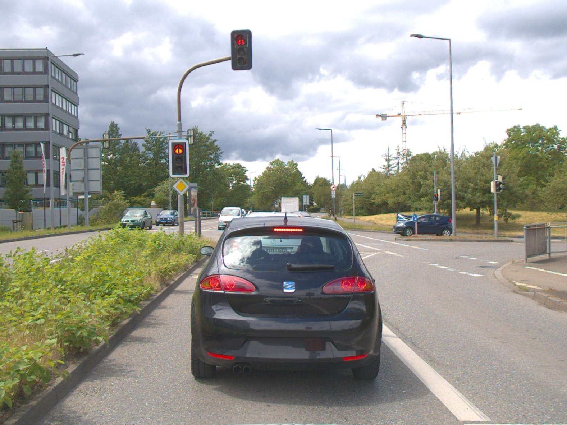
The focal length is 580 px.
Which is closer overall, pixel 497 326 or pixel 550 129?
pixel 497 326

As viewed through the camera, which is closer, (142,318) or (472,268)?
(142,318)

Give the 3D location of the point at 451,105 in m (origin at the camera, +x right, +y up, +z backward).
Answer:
(9.02, 5.51, -31.43)

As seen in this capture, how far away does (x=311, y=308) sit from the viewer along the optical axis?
479 centimetres

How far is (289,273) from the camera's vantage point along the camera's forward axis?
4.75 meters

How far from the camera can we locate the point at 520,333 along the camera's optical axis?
7519mm

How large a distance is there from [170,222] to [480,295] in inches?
1710

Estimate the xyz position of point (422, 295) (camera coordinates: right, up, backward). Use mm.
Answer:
(2569, -1462, -10806)

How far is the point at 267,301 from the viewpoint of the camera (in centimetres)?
478

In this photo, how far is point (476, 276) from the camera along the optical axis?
1420 cm

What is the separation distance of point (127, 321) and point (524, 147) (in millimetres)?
63395

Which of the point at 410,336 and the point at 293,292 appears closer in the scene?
the point at 293,292

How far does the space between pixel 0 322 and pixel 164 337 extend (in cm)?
185

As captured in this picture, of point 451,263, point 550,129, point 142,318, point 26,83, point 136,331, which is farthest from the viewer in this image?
point 26,83

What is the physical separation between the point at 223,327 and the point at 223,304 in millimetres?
180

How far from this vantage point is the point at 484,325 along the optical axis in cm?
801

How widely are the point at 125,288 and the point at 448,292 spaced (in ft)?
21.1

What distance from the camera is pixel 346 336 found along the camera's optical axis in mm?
4691

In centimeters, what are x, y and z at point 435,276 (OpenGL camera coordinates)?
(371, -148, -1427)

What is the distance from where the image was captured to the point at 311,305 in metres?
4.78

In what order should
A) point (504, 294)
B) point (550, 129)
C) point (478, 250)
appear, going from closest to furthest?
point (504, 294)
point (478, 250)
point (550, 129)

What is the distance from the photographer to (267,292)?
15.7 ft

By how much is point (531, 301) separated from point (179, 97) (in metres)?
12.3
